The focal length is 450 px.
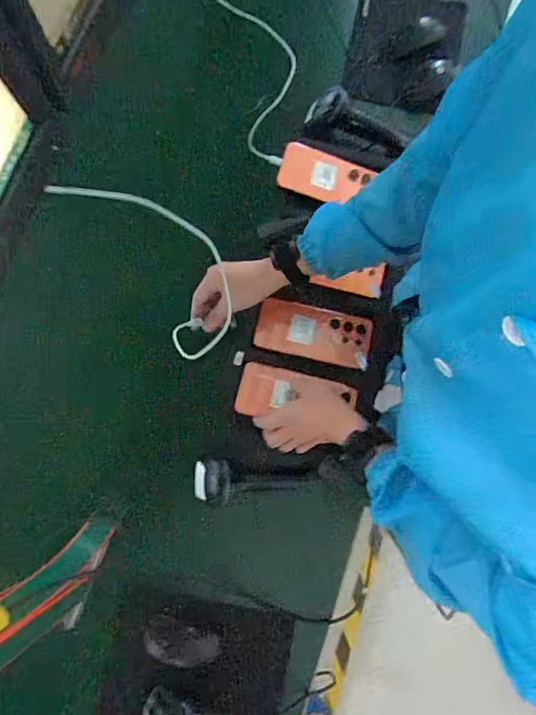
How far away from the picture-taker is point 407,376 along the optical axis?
462mm

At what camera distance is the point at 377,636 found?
1.371 metres

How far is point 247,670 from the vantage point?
0.615 meters

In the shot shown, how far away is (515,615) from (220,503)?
0.395m

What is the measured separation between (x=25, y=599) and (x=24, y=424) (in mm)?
208

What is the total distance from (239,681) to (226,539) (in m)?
0.184

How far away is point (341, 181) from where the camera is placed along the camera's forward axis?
0.690 m

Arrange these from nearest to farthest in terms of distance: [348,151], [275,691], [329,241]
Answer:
[329,241]
[275,691]
[348,151]

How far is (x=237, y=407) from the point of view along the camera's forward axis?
2.080 feet

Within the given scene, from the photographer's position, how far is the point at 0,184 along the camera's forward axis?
0.264 meters

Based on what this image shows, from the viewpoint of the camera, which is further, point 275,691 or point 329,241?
point 275,691

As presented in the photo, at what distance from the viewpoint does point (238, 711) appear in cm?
59.8

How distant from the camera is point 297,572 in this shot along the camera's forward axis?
651 mm

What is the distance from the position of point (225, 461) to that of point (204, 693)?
30.8 cm

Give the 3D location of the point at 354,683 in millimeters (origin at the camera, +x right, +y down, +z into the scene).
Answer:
(258, 965, 1315)

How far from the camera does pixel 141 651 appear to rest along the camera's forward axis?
0.608 m

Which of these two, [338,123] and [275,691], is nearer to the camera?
[275,691]

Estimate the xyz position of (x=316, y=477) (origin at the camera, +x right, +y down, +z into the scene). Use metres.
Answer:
(0.070, 0.171, 0.633)

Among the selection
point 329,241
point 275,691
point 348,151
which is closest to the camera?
point 329,241

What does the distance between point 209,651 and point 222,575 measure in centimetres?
9.8

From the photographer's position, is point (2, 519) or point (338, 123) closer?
point (2, 519)

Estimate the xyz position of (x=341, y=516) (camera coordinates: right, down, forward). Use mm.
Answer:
(107, 228, 640)

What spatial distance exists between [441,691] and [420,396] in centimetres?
138.1
